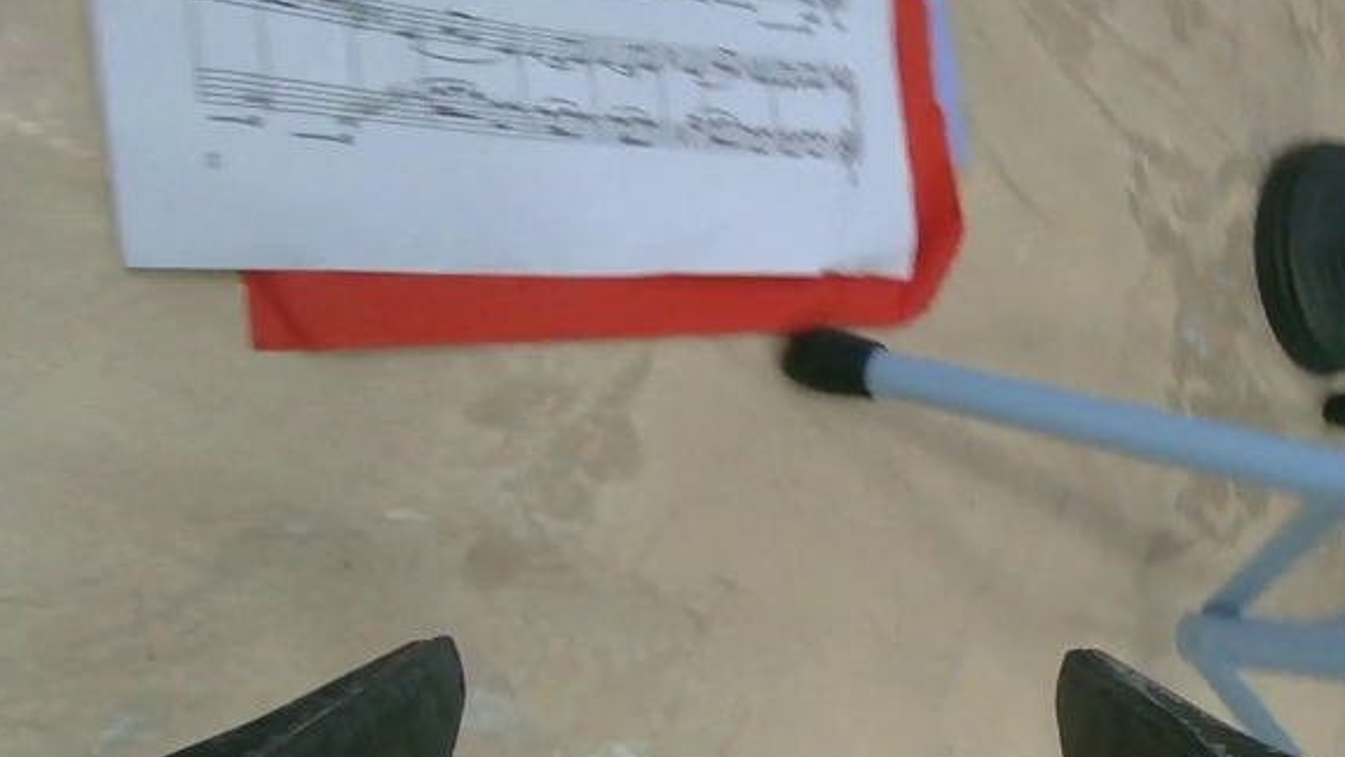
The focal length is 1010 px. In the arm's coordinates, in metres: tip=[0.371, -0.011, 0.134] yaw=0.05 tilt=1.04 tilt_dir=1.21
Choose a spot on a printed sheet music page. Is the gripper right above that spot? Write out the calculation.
Printed sheet music page: at (563, 104)
Going straight down, the gripper lands at: (489, 624)
Error right in the picture ≈ 0.012 m
Error up in the picture ≈ 0.132 m
Picture right, in the arm's axes = (cos(yaw), sin(yaw)) = (cos(0.05), sin(0.05)) = (0.999, 0.050)
Picture up, in the arm's axes = (-sin(yaw), cos(yaw)) = (-0.050, 0.999)
Move = error right * picture right + error up * picture up = 0.012 * (0.999, 0.050) + 0.132 * (-0.050, 0.999) = (0.005, 0.132) m
Target = tip + move = (0.371, -0.011) + (0.005, 0.132) = (0.376, 0.121) m
Length of the move = sqrt(0.005^2 + 0.132^2) = 0.132 m
Lined up (within 0.02 m)? 0.132 >= 0.02, so no
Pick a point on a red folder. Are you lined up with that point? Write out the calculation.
Red folder: at (315, 310)
Going straight down, the gripper lands at: (489, 624)
Error right in the picture ≈ -0.044 m
Error up in the picture ≈ 0.070 m
Picture right, in the arm's axes = (cos(yaw), sin(yaw)) = (cos(0.05), sin(0.05)) = (0.999, 0.050)
Picture up, in the arm's axes = (-sin(yaw), cos(yaw)) = (-0.050, 0.999)
Move = error right * picture right + error up * picture up = -0.044 * (0.999, 0.050) + 0.070 * (-0.050, 0.999) = (-0.047, 0.068) m
Target = tip + move = (0.371, -0.011) + (-0.047, 0.068) = (0.324, 0.057) m
Length of the move = sqrt((-0.047)^2 + 0.068^2) = 0.083 m
Lined up (within 0.02 m)? 0.083 >= 0.02, so no
